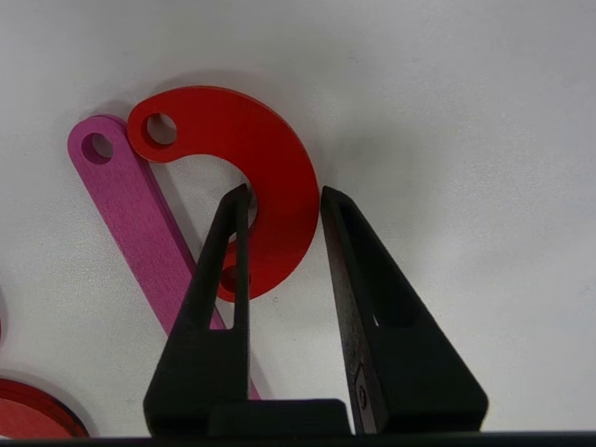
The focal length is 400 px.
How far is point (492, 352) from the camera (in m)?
0.129
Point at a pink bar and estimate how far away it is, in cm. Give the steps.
Location: (129, 210)
Opposite edges: (112, 235), (167, 205)
Size in the image = √((167 - 112)² + (235 - 205)²) = 63 px
True size ≈ 1.8 cm
Distance = focal length × true size / size in the image = 400 × 1.8 / 63 = 11.4 cm
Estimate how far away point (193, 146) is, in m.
0.099
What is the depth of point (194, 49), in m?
0.094
